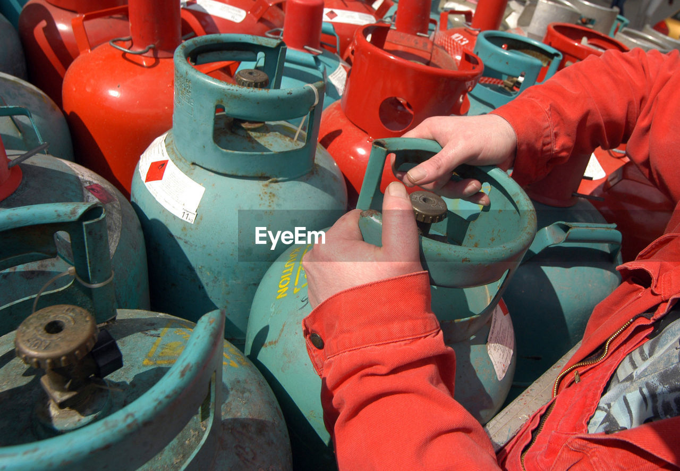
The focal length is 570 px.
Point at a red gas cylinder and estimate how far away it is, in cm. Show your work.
Position in the image: (578, 42)
Edges: (543, 38), (628, 48)
Apparent span = sqrt((628 - 543)**2 + (48 - 38)**2) = 86 px
Real span ~ 22.2 cm
Depth = focal length * real span / apparent span = 570 * 22.2 / 86 = 147.1 cm
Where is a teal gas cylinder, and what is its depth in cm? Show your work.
Position in the image: (230, 182)
Edges: (194, 320), (262, 38)
Apparent span = sqrt((262 - 194)**2 + (320 - 38)**2) = 290 px
Real span ~ 41.1 cm
Depth = focal length * real span / apparent span = 570 * 41.1 / 290 = 80.8 cm
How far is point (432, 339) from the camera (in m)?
0.500
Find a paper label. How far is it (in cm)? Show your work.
Position in the image: (169, 182)
Edges: (146, 149), (195, 219)
Apparent span = sqrt((195 - 146)**2 + (219 - 149)**2) = 85 px
Real span ~ 12.0 cm
Depth = focal length * real span / apparent span = 570 * 12.0 / 85 = 80.5 cm
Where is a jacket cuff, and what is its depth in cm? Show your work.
Position in the image: (370, 317)
Edges: (305, 340), (430, 296)
Apparent span = sqrt((430 - 305)**2 + (340 - 296)**2) = 133 px
Real span ~ 11.6 cm
Depth = focal length * real span / apparent span = 570 * 11.6 / 133 = 49.7 cm
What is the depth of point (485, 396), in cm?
68.2
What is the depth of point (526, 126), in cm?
74.2
